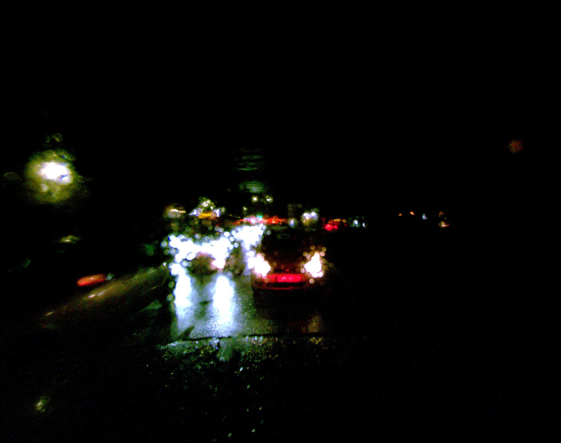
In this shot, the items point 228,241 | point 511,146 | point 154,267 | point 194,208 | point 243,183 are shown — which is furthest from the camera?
point 194,208

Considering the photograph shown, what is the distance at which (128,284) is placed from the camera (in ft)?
10.7

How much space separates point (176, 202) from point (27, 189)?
46.0 ft

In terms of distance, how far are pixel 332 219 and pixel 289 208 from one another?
111 ft

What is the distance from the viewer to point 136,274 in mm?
3456

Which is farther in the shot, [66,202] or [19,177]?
[66,202]

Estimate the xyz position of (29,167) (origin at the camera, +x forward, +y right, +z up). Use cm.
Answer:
(1033, -1168, 252)

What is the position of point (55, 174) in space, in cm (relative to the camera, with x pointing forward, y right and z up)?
(1149, -1169, 248)

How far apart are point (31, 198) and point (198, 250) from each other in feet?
29.8

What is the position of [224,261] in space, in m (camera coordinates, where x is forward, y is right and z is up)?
(8.53, -2.24, -1.59)

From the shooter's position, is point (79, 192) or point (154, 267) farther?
point (79, 192)

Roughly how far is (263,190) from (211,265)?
46.3 feet

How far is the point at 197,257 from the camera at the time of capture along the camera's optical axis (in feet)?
26.8

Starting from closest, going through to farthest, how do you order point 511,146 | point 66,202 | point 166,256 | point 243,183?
point 511,146
point 166,256
point 66,202
point 243,183

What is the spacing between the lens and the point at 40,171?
1076 cm

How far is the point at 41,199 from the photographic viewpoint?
1074 cm

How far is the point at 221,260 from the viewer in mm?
8430

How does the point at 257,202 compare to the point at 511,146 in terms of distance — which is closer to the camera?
the point at 511,146

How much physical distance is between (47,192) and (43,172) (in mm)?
991

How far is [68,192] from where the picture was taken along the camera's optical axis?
39.7 ft

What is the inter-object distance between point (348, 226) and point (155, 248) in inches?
2079

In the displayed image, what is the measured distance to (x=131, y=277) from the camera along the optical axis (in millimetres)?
3441

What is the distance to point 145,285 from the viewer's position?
3.63 metres
